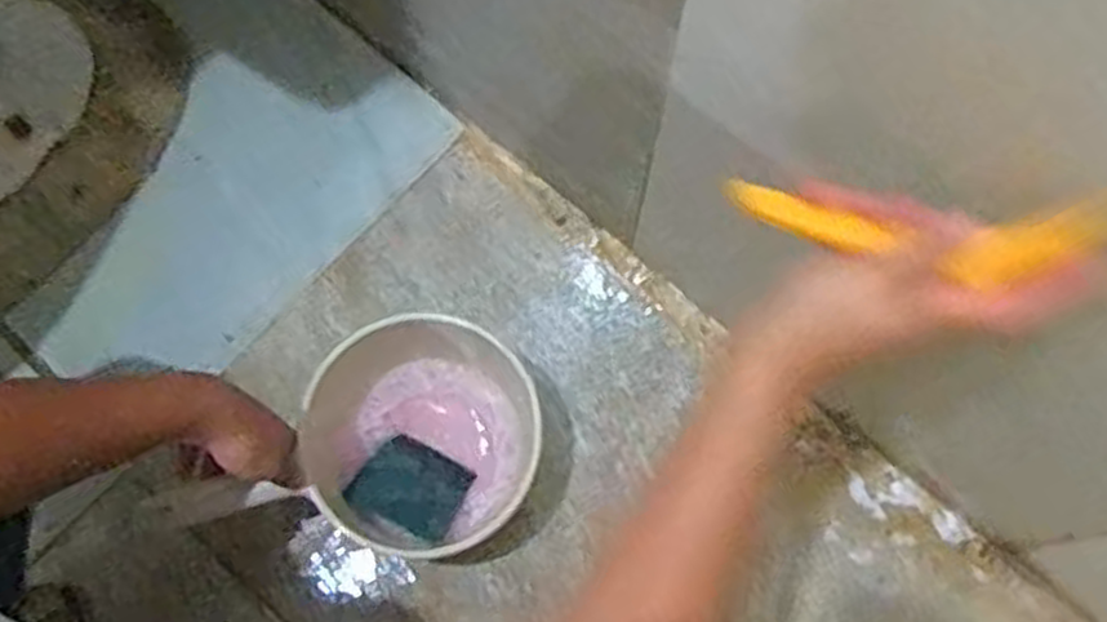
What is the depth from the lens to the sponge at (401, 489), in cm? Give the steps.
Edge pixels: (362, 466), (457, 515)
Real size parallel to the image plane ≈ 8.6 cm
Size in pixels = sqrt((457 - 362)^2 + (515 - 466)^2) = 107 px
Focal length ≈ 980 px
Distance from the camera = focal length * real size / size in pixels = 980 * 8.6 / 107 = 78.8 cm
